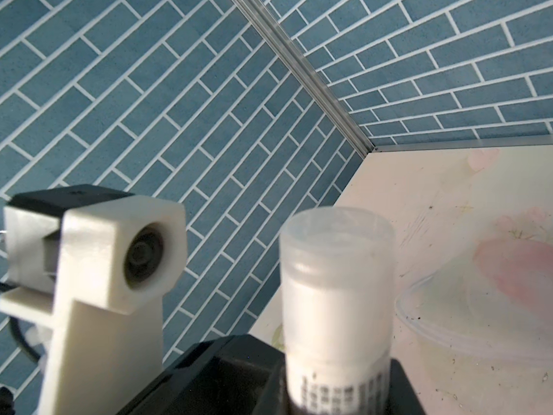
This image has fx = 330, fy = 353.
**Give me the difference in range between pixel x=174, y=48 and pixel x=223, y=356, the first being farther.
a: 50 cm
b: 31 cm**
a

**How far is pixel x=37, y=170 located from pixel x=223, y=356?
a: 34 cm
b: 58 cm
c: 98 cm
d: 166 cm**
b

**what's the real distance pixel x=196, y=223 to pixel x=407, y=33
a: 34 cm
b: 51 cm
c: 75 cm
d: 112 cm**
b

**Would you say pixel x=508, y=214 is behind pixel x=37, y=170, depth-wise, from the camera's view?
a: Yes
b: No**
b

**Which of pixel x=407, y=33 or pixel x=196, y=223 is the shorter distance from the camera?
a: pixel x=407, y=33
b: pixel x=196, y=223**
a

